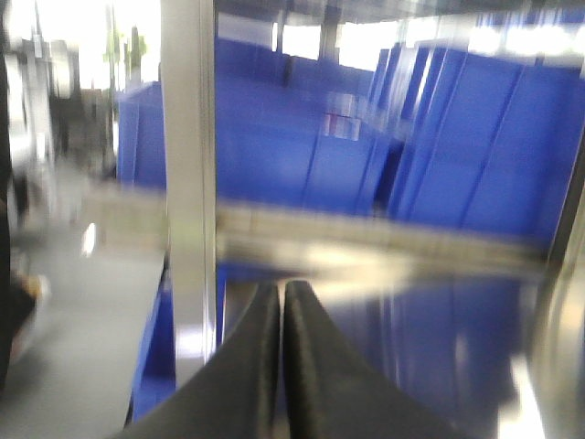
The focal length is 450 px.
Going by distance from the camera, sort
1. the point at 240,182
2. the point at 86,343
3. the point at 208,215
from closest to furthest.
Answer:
the point at 208,215 → the point at 240,182 → the point at 86,343

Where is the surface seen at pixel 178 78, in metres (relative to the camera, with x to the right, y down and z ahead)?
(-0.124, -0.155, 0.564)

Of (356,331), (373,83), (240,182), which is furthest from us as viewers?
(373,83)

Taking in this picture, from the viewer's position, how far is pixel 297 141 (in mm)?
748

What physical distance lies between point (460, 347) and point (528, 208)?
1.214ft

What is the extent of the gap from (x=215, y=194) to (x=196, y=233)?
6.3cm

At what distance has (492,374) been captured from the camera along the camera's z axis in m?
0.502

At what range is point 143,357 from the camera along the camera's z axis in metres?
0.928

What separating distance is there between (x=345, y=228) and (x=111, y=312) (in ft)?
4.502

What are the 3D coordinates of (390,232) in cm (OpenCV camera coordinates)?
(18.4, 5.0, 73.2)

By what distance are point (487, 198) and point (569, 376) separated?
34.5cm

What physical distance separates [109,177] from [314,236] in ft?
1.141

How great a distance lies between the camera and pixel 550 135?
74.7 centimetres

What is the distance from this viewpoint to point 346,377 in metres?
0.074

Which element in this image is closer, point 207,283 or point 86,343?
point 207,283

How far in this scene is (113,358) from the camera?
1.550 m

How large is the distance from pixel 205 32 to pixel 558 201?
2.136 ft

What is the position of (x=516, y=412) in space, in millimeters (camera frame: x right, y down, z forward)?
(240, 210, 452)

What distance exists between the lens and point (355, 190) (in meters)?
0.794

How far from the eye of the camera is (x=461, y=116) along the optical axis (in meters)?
0.725

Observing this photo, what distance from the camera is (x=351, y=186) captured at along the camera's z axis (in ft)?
2.592

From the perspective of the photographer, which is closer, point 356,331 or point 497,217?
point 356,331

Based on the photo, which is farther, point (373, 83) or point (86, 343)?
point (86, 343)
